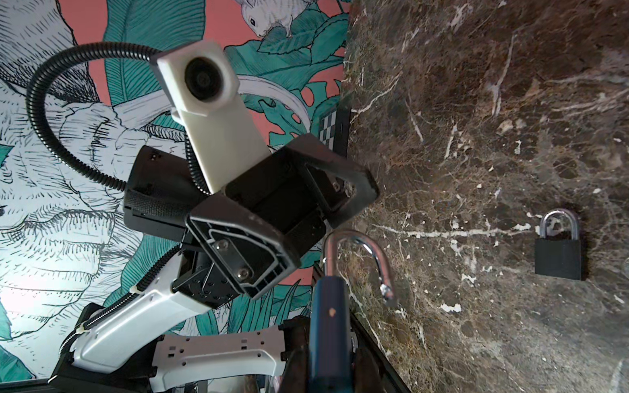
1. distance from camera to the spot at x=572, y=6? Don't use digits.
Twenty-two centimetres.
2. Figure out whether the spot at x=125, y=167 or the spot at x=380, y=40 is nearer the camera.
The spot at x=380, y=40.
3. In this image, which is closer: the spot at x=574, y=255 or the spot at x=158, y=12?
The spot at x=574, y=255.
4. Estimate how far from the lens the spot at x=36, y=378 is. Don't use digits.
Sixty-five centimetres.
5. How much distance separates the camera from the spot at x=520, y=240? Don't use digits.
Twenty-four centimetres.
